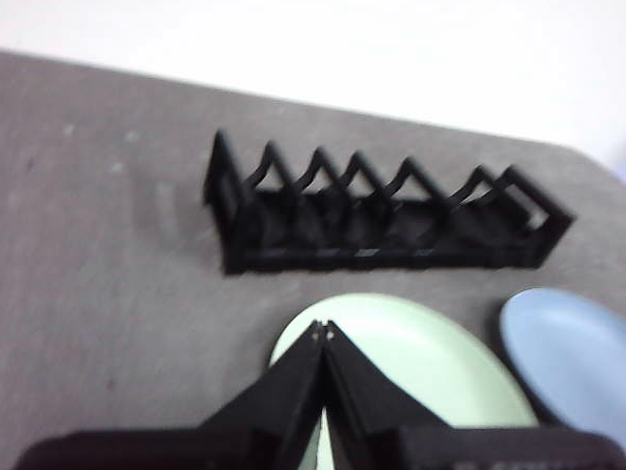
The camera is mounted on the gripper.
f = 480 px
Find which of the spot at (x=225, y=401) and the spot at (x=159, y=135) lies farther from the camera.

spot at (x=159, y=135)

Which one's further back, the spot at (x=621, y=20) or the spot at (x=61, y=414)?

spot at (x=621, y=20)

Give me the range from the camera to the spot at (x=538, y=106). Measure in centimeters.

99.5

Give me the range from the camera to the spot at (x=517, y=45). Measure in centimeters.

88.2

